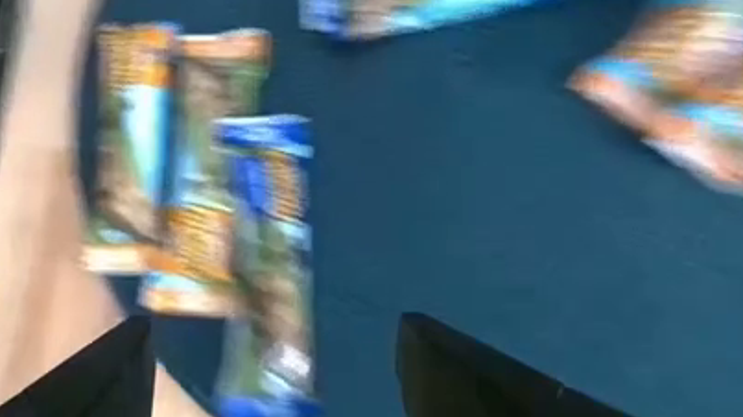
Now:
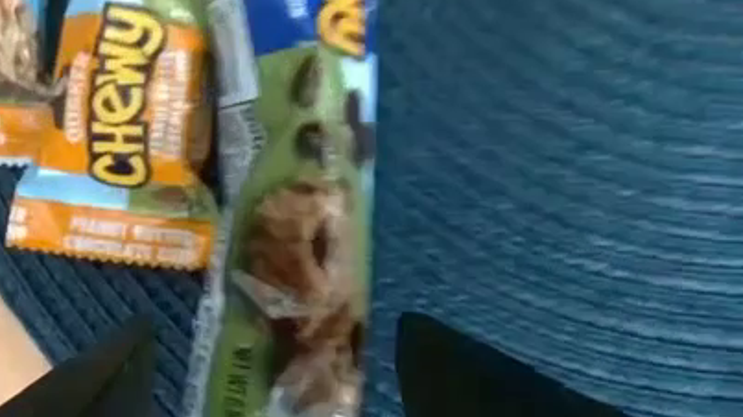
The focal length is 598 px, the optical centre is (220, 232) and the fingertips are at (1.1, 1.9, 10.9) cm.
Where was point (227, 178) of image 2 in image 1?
[243, 275]
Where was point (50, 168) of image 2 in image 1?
[167, 274]
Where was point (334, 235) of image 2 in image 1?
[289, 296]
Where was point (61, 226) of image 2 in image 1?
[172, 299]
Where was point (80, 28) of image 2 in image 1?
[176, 214]
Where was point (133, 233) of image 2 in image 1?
[205, 301]
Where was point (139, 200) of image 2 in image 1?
[207, 286]
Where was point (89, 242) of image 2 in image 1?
[185, 306]
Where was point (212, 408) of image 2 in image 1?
[243, 375]
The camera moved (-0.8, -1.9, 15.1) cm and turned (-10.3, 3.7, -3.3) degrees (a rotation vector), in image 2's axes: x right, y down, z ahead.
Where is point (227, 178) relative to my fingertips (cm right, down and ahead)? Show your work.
Same point in image 1: (243, 275)
Lens distortion: small, but the point shifts too little to triangulate reliably
Depth by eye ≈ 11.2 cm
Right of the camera = (x − centre x) × depth / focal length = (227 − 220) × 11.2 / 598 = 0.1 cm
Down from the camera = (y − centre y) × depth / focal length = (178 − 232) × 11.2 / 598 = -1.0 cm
Offset = (right, down, depth) − fingertips = (0.1, -1.0, 11.2) − (1.1, 1.9, 10.9) = (-1.0, -2.9, 0.3) cm
If I closed now, would that point be between the fingertips? no
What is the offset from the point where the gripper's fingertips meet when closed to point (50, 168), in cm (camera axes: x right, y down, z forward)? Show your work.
Same point in image 1: (167, 274)
Lens distortion: small
With the camera's turn undone = (167, 274) rotated by (10.3, -3.7, 3.3) degrees = (128, 162)
Shift in x = 128 − 50 = 78 px
Pixels from centre = 128 − 220 = -92 px
Depth = (focal length × move right − pixels from centre × move ahead) / shift = (598 × (-0.8) − (-92) × 15.1) / 78 = (-478.4 − (-1389.2)) / 78 = 910.8 / 78 = 11.7 cm
Right of the camera = (x − centre x) × depth / focal length = (50 − 220) × 11.7 / 598 = -3.3 cm
Down from the camera = (y − centre y) × depth / focal length = (168 − 232) × 11.7 / 598 = -1.3 cm
Offset = (right, down, depth) − fingertips = (-3.3, -1.3, 11.7) − (1.1, 1.9, 10.9) = (-4.4, -3.2, 0.8) cm
If I closed now, would that point be between the fingertips? no
